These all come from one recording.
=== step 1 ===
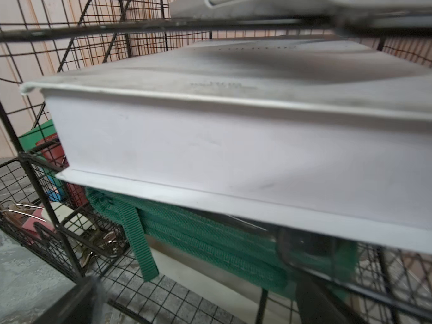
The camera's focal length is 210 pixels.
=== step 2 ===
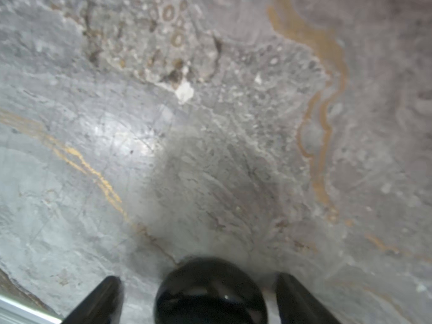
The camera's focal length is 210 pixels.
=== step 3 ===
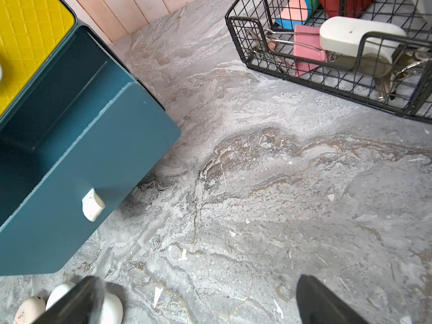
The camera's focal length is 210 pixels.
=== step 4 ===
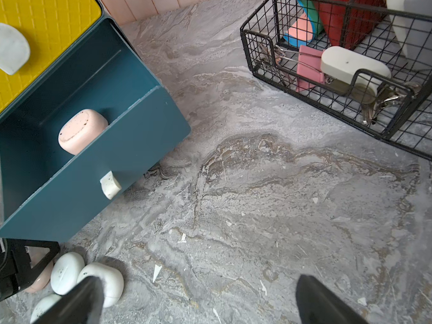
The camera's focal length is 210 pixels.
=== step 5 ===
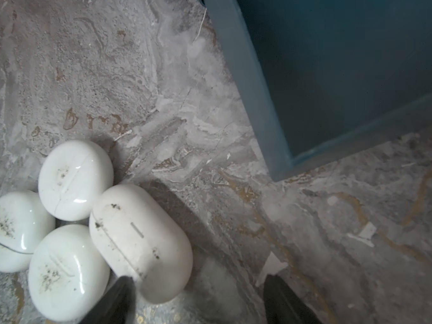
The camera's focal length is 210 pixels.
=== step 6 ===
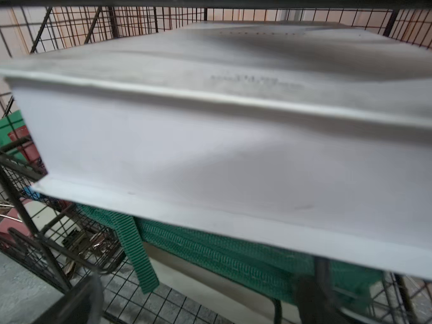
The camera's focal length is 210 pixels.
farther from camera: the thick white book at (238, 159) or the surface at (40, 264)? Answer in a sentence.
That's the surface at (40, 264).
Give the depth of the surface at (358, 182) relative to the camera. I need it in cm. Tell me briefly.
Roughly 6.8 centimetres from the viewpoint.
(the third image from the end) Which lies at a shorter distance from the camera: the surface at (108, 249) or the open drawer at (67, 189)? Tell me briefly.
Closer: the open drawer at (67, 189)
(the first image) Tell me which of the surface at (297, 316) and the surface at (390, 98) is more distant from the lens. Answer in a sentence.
The surface at (297, 316) is deeper.
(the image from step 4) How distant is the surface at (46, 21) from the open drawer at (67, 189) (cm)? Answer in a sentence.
It comes to 15.4 centimetres.
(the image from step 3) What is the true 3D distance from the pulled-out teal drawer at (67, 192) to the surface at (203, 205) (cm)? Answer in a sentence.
The distance is about 13.6 centimetres.
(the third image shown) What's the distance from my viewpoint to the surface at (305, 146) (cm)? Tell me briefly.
Roughly 22.2 centimetres from the viewpoint.
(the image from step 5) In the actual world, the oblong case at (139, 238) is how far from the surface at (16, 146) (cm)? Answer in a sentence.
I get 14.9 centimetres.
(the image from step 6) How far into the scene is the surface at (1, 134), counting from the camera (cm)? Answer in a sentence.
I'd estimate 23.4 centimetres.
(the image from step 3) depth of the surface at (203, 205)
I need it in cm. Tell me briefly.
24.6 centimetres, roughly.
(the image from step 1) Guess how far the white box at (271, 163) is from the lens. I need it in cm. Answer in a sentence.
I'd estimate 7.8 centimetres.
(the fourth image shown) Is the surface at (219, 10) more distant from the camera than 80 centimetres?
No.
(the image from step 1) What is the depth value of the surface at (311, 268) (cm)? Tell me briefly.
About 8.4 centimetres.
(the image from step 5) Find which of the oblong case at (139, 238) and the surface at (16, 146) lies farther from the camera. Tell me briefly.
the surface at (16, 146)
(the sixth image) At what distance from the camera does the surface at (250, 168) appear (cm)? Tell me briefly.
About 7.0 centimetres.
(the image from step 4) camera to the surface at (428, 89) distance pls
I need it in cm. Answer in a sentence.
Its depth is about 16.5 centimetres.
